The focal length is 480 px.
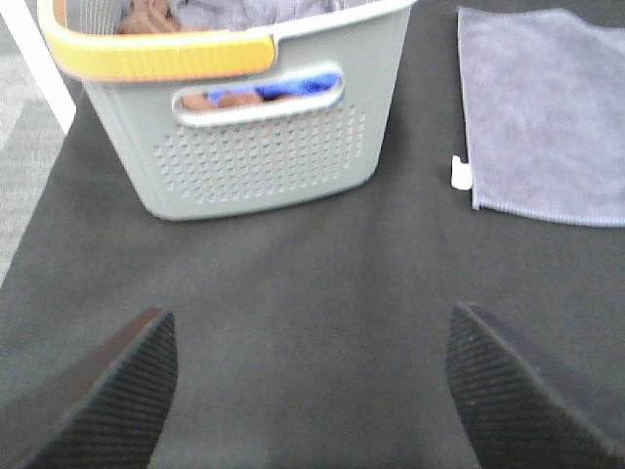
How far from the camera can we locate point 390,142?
511 mm

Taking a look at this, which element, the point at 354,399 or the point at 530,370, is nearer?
the point at 530,370

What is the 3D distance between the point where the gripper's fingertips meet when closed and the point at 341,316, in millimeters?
277

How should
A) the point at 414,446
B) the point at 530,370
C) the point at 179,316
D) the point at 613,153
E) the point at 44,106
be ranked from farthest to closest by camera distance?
the point at 44,106
the point at 613,153
the point at 179,316
the point at 414,446
the point at 530,370

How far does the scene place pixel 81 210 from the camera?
0.46 meters

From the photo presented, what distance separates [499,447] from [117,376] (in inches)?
2.89

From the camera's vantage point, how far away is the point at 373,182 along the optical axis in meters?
0.48

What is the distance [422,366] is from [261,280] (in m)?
0.15

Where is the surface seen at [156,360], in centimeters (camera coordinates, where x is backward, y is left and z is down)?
(-10.5, 3.3, 3.2)

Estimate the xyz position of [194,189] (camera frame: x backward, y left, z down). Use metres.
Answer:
(-0.410, 0.098, -0.020)

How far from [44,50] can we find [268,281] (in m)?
0.37

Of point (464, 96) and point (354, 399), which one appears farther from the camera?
point (464, 96)

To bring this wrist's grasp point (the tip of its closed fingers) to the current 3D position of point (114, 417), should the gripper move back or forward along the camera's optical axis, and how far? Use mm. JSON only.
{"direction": "back", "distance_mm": 35}

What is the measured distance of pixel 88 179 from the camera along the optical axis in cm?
48.1

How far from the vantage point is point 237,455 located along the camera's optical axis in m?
0.33

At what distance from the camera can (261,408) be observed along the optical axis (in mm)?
348

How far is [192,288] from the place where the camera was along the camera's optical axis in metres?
0.41

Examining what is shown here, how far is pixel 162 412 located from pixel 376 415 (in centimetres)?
26.7

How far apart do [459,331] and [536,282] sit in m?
0.34

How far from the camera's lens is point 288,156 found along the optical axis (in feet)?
1.30

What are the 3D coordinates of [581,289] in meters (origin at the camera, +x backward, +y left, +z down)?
(-0.406, -0.226, 0.064)

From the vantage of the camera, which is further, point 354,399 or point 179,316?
point 179,316

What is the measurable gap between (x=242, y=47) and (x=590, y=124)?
1.360 feet

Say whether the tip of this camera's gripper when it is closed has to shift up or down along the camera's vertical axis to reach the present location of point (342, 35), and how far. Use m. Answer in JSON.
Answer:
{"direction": "up", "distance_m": 0.147}

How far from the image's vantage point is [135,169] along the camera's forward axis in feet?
1.28

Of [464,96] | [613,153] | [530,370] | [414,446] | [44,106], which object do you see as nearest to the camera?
[530,370]

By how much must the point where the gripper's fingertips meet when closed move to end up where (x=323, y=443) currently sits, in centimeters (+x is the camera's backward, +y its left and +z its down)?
(-21.3, -0.9, 12.7)
